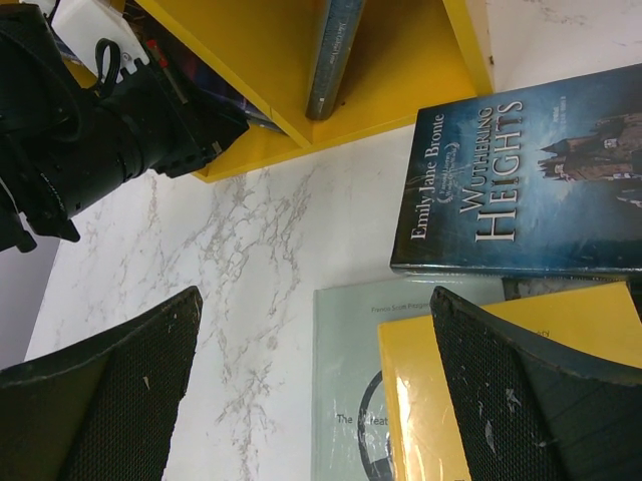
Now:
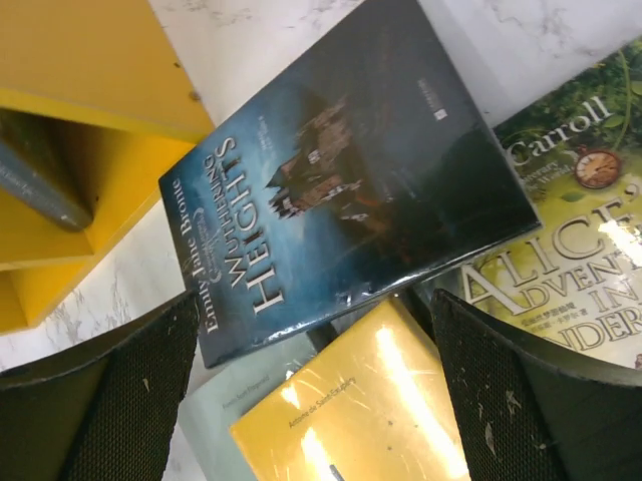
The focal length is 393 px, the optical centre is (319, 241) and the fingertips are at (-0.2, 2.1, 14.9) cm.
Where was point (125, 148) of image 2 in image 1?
[399, 76]
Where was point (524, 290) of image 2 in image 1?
out of view
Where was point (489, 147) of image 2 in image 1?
out of view
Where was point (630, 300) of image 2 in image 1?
out of view
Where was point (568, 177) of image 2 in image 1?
out of view
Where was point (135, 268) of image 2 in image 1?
[338, 171]
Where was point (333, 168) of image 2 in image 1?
[628, 158]
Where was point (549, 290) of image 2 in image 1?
out of view
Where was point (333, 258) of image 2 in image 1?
[590, 225]
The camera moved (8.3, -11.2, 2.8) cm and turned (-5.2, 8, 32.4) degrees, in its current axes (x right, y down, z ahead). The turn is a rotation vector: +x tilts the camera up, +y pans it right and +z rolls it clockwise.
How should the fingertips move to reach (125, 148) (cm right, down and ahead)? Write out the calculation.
Same point in image 1: (399, 76)
Lens distortion: small
Without the rotation = (399, 76) rotated by (5.2, -8, -32.4) degrees = (234, 31)
Shift in y = 31 - 148 = -117 px
Pixels from centre = 31 - 241 = -210 px
Depth = (focal length × move down - pixels from centre × move ahead) / shift = (393 × (-11.2) - (-210) × 2.8) / (-117) = (-4401.6 - (-588)) / (-117) = -3813.6 / (-117) = 32.6 cm
Right of the camera = (x - centre x) × depth / focal length = (125 - 319) × 32.6 / 393 = -16.1 cm
Down from the camera = (y - centre y) × depth / focal length = (148 - 241) × 32.6 / 393 = -7.7 cm
Offset = (right, down, depth) - fingertips = (-16.1, -7.7, 32.6) - (-0.2, 2.1, 14.9) = (-15.9, -9.8, 17.7) cm
Between the fingers? no
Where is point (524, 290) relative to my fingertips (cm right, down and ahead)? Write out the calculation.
Same point in image 1: out of view, so can't triangulate
Depth ≈ 18.6 cm
Right of the camera = (x - centre x) × depth / focal length = (524 - 319) × 18.6 / 393 = 9.7 cm
Down from the camera = (y - centre y) × depth / focal length = (290 - 241) × 18.6 / 393 = 2.3 cm
Offset = (right, down, depth) - fingertips = (9.7, 2.3, 18.6) - (-0.2, 2.1, 14.9) = (9.9, 0.2, 3.7) cm
Between the fingers? no
